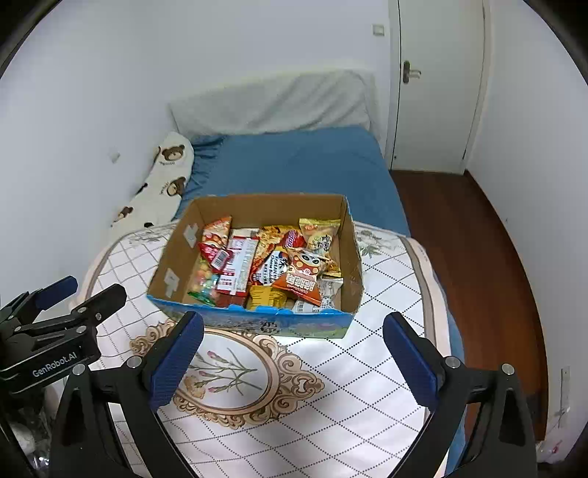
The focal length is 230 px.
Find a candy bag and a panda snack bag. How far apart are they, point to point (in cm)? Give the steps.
Candy bag: pixel (317, 231), depth ≈ 45.4 cm
Panda snack bag: pixel (298, 279), depth ≈ 35.2 cm
Gap in the image plane ≈ 9.1 cm
Depth gap = 45.4 − 35.2 = 10.2 cm
Straight-line distance = √(gap in the image plane² + depth gap²) = √(9.1² + 10.2²) = 13.7 cm
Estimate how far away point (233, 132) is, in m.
1.487
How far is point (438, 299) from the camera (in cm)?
36.8
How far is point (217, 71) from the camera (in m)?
1.166
